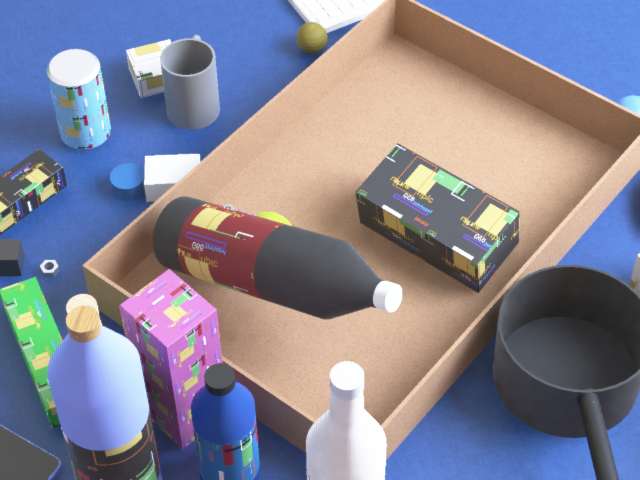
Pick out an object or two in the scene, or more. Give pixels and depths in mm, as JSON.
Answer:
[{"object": "ball", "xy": [311, 37], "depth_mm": 1909}, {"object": "cylinder", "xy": [127, 182], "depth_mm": 1763}]

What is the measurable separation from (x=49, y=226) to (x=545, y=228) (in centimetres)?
61.2

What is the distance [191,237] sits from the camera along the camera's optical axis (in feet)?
5.22

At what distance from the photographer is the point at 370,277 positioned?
1.49 metres

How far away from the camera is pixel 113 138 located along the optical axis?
1843 mm

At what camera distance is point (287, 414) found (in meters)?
1.51

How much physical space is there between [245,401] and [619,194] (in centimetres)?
61.8

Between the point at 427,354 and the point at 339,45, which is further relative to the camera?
the point at 339,45

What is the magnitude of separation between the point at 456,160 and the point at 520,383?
39.1 cm

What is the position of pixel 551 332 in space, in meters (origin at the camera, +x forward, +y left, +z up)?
(1.638, -0.268, -0.107)

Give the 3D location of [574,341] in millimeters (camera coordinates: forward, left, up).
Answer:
(1630, -293, -117)

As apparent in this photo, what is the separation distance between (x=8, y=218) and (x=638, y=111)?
0.80m

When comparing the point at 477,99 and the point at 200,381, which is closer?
the point at 200,381

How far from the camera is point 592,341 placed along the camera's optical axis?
1629 mm

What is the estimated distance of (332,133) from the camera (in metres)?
1.84

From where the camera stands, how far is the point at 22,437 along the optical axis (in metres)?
1.55

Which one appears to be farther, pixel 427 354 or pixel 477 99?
pixel 477 99

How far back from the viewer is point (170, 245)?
1.61 metres
